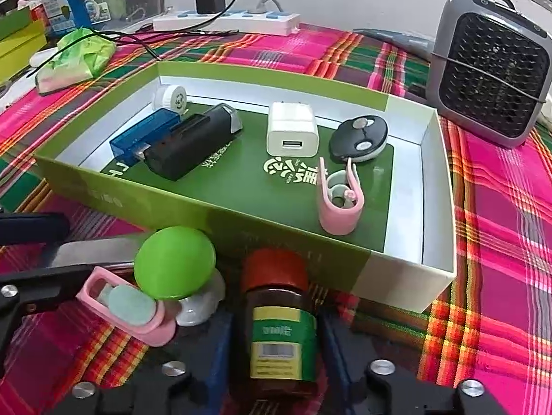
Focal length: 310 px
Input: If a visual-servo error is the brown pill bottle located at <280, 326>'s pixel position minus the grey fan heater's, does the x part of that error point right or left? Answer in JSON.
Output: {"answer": "left"}
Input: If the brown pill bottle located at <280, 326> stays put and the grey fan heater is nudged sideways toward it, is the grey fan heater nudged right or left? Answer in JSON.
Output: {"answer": "left"}
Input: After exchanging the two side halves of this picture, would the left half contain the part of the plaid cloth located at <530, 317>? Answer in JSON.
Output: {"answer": "yes"}
